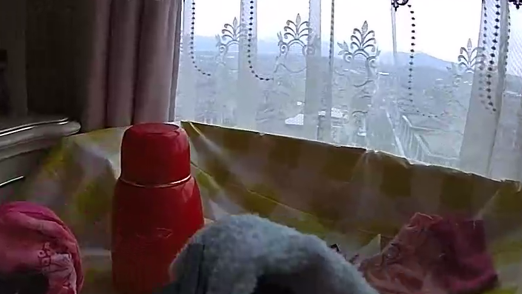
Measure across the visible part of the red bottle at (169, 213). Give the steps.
True size ≈ 11.8 cm
Edge pixels: (112, 213), (202, 213)
Size in pixels = 202 − 112 = 90 px
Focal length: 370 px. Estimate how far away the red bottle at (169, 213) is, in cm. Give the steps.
Depth = focal length × true size / size in pixels = 370 × 11.8 / 90 = 48.5 cm
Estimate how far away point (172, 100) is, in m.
0.830
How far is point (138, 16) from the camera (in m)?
0.664
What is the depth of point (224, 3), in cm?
78.9
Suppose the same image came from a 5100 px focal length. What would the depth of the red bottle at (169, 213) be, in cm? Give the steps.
Depth = focal length × true size / size in pixels = 5100 × 11.8 / 90 = 668.7 cm
